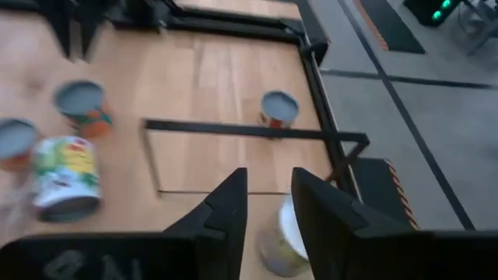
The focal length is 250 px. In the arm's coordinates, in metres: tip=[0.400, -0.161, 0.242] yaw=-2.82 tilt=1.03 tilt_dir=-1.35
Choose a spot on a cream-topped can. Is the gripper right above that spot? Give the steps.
Cream-topped can: at (282, 232)
Going straight down, the gripper lands at: (221, 278)
Offset right in the image ≈ 0.038 m
Offset up in the image ≈ 0.015 m
Image right, in the arm's axes = (cos(yaw), sin(yaw)) = (cos(-2.82), sin(-2.82)) = (-0.949, -0.316)
Image up, in the arm's axes = (-sin(yaw), cos(yaw)) = (0.316, -0.949)
Move = offset right × image right + offset up × image up = 0.038 × (-0.949, -0.316) + 0.015 × (0.316, -0.949) = (-0.031, -0.026) m
New position = tip + move = (0.400, -0.161) + (-0.031, -0.026) = (0.369, -0.187) m
Distance to move = √((-0.031)² + (-0.026)²) = 0.040 m
Lined up (within 0.02 m)? 0.040 ≥ 0.02, so no
